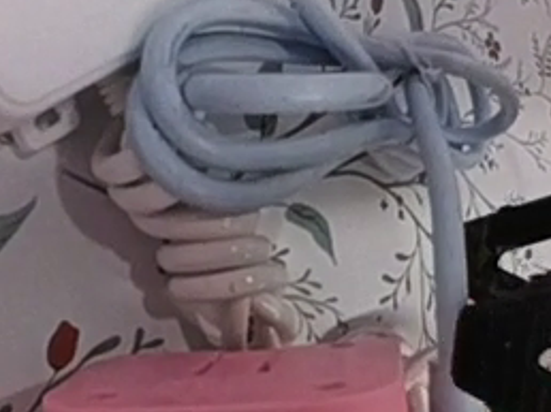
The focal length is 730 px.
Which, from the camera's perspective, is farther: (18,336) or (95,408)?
(18,336)

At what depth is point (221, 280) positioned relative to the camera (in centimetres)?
16.5

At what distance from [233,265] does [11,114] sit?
2.42 inches

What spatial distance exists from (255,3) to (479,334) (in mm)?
89

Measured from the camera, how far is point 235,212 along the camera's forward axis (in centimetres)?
15.7

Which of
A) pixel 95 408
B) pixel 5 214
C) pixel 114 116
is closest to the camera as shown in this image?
pixel 95 408

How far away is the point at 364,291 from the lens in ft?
0.79

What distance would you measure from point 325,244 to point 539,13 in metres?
0.22

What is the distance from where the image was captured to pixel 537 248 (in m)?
0.34

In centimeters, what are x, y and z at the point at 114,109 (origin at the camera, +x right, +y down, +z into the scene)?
(-3.7, -2.2, 16.4)

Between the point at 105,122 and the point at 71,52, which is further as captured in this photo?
the point at 105,122

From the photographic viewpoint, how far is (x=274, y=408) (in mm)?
107

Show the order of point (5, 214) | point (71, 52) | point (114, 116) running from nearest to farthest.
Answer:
point (71, 52), point (5, 214), point (114, 116)

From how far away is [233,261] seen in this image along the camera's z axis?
163 millimetres

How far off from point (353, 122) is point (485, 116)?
10.4 cm

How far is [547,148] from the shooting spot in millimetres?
359

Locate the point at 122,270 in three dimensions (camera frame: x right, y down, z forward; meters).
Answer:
(-0.037, 0.015, 0.175)

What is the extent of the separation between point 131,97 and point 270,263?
0.05 m

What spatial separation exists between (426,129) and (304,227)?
0.06m

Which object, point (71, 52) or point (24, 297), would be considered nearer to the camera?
point (71, 52)

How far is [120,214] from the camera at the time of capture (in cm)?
17.7

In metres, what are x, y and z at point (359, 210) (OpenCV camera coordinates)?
(0.028, 0.001, 0.243)

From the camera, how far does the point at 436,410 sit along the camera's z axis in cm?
13.8
